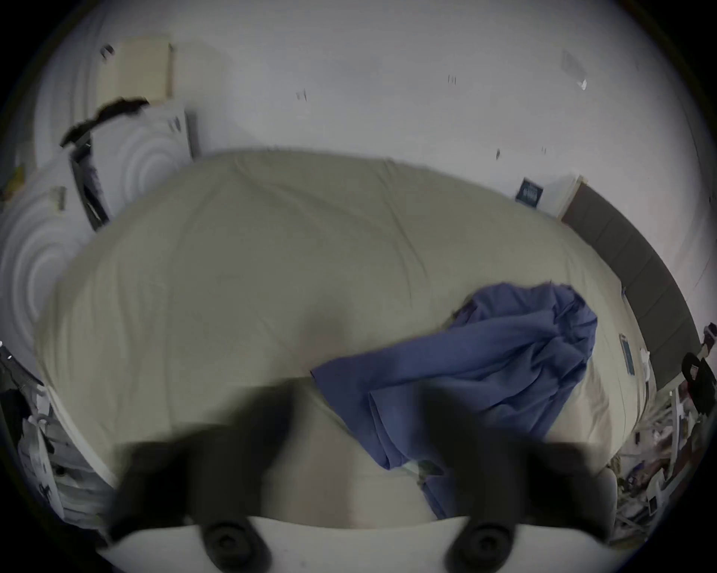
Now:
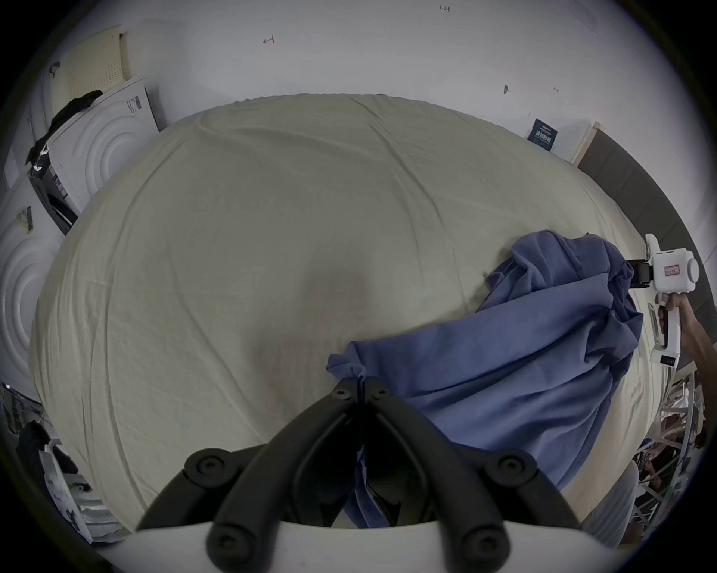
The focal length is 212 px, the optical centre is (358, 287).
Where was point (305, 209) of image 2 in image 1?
[329, 256]
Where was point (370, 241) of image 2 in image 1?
[375, 286]
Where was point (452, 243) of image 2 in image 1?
[431, 291]
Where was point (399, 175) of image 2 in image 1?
[397, 235]
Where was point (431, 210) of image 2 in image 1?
[419, 266]
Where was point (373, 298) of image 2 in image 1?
[377, 325]
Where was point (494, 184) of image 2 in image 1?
[470, 244]
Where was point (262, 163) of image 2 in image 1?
[291, 208]
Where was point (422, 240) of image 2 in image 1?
[411, 288]
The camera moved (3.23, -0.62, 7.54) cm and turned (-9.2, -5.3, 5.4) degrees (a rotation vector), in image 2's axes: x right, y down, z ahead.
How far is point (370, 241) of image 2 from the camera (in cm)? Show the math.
Same point in image 1: (375, 286)
Lens distortion: small
With the camera's turn undone = (375, 286) rotated by (9.2, 5.3, -5.4) degrees = (394, 249)
Parallax in x = 394 - 370 = 24 px
Pixels from centre = 394 - 358 = 36 px
Depth = (focal length * move right - pixels from centre * move ahead) / parallax = (212 * 3.23 - 36 * 7.54) / 24 = (684.76 - 271.44) / 24 = 413.32 / 24 = 17.2 cm
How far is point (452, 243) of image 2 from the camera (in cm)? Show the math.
Same point in image 1: (431, 291)
Lens distortion: too large to triangulate
Depth ~ 18.3 cm
